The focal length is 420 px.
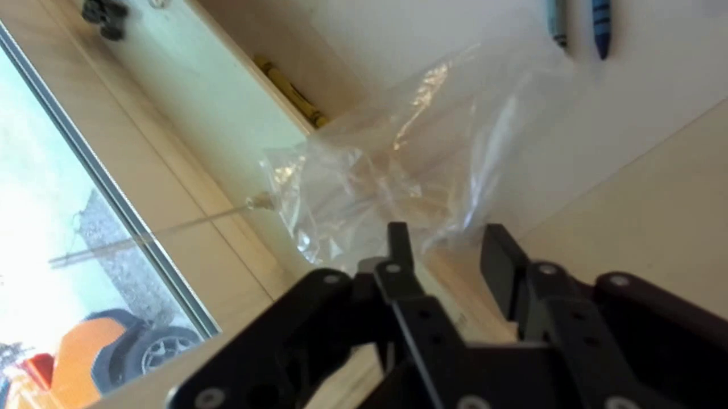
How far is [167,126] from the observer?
31.1cm

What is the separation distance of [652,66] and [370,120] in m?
0.161

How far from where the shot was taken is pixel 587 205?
24.5 cm

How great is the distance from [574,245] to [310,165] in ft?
0.551

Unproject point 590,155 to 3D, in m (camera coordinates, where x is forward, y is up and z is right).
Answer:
(0.238, 0.029, 0.128)

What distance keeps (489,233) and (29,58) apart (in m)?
0.325

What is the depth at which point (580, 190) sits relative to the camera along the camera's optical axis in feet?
0.803

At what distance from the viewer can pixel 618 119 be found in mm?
227

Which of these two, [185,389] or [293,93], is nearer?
[185,389]

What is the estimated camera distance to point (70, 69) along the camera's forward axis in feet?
0.976

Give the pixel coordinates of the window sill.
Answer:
(227, 90)

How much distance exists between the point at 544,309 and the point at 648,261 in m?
0.176

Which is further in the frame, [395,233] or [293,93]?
[293,93]

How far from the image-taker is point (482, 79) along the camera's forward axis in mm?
260

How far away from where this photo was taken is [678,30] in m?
0.206

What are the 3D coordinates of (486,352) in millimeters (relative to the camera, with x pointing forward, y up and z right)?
(93, -33, 27)

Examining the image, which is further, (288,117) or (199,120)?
(199,120)

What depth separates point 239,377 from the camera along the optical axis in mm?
83
